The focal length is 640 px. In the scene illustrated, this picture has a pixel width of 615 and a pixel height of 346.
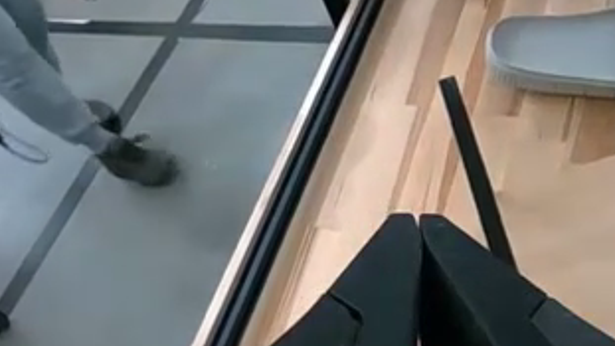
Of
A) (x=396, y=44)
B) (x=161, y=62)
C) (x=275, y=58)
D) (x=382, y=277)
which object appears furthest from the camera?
(x=161, y=62)

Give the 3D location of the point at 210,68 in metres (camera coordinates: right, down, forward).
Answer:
(-0.332, -0.368, 2.259)

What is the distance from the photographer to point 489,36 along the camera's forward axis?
0.585m

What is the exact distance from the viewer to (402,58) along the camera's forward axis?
2.200ft

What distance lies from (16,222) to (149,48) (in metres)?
0.770

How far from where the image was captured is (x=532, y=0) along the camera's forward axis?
645 millimetres

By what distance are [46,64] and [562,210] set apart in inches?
62.35

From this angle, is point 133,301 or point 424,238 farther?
point 133,301

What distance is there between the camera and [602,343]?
0.204 feet

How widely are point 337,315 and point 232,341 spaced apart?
1.653ft

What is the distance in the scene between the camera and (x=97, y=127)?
6.259 feet

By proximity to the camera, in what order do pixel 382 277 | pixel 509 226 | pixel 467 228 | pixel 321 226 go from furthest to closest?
pixel 321 226 → pixel 467 228 → pixel 509 226 → pixel 382 277

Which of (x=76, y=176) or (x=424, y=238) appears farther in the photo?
(x=76, y=176)

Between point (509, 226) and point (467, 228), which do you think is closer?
point (509, 226)

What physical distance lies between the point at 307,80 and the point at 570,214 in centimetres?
163.5

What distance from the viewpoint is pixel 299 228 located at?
0.602 m

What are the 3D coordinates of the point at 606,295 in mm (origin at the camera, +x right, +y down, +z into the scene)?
(200, 82, 415)

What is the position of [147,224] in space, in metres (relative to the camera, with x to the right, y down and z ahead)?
(-0.471, 0.150, 1.973)

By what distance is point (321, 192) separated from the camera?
614 mm

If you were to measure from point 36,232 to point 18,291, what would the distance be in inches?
8.07

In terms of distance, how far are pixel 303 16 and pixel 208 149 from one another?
584 mm

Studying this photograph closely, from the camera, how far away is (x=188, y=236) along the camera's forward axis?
1884 millimetres

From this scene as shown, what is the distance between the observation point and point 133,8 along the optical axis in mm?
2654
